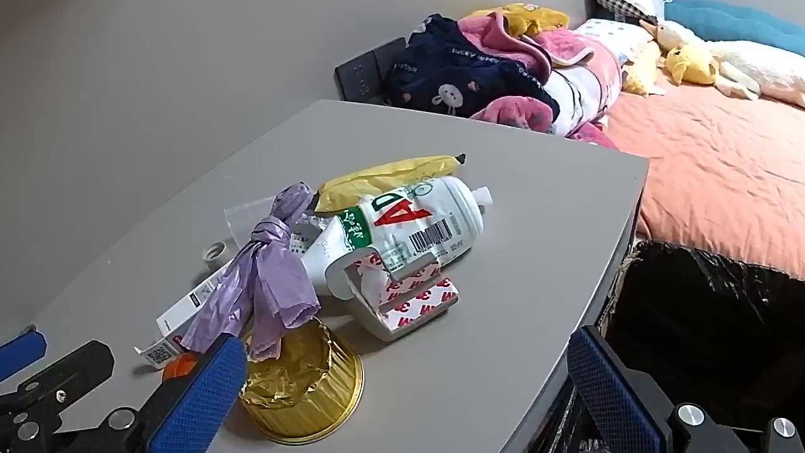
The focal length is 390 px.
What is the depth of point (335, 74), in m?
0.622
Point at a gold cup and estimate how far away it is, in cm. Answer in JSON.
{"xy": [301, 394], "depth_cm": 18.5}
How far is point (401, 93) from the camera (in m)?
0.646
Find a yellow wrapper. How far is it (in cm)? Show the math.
Location: (340, 193)
Opposite edges: (319, 201), (453, 156)
Apparent span = √((453 − 319)² + (201 − 156)²) = 141 px
Real span ≈ 12.9 cm
Depth = focal length × real span ÷ apparent span = 390 × 12.9 ÷ 141 = 35.7 cm
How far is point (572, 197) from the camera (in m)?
0.305
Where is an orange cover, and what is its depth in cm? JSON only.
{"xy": [725, 147], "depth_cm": 74.0}
